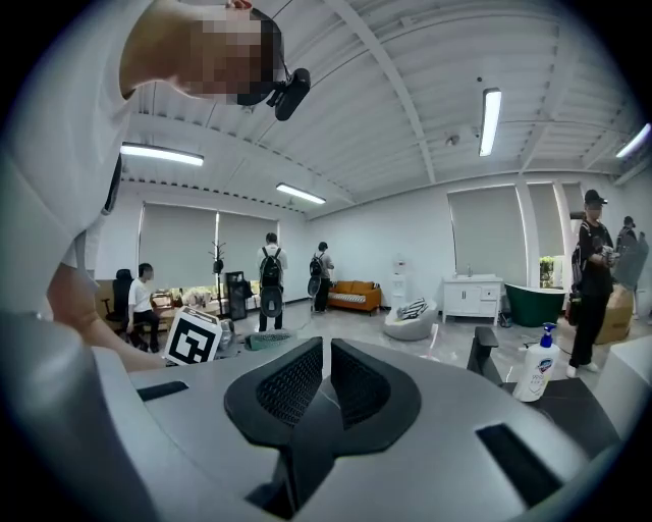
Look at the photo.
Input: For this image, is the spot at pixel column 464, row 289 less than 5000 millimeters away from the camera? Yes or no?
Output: yes
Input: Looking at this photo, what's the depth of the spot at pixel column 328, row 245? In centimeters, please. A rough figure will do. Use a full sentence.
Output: The camera sees the spot at pixel column 328, row 245 at a depth of 443 centimeters.
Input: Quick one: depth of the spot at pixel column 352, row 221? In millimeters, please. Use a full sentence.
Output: Relative to the camera, the spot at pixel column 352, row 221 sits at a depth of 3930 millimeters.
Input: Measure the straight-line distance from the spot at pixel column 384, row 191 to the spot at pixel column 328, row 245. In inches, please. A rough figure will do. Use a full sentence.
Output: Measured in 3D, the distance from the spot at pixel column 384, row 191 to the spot at pixel column 328, row 245 is 82 inches.
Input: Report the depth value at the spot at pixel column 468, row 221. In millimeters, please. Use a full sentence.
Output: The spot at pixel column 468, row 221 appears at a camera distance of 2324 millimeters.
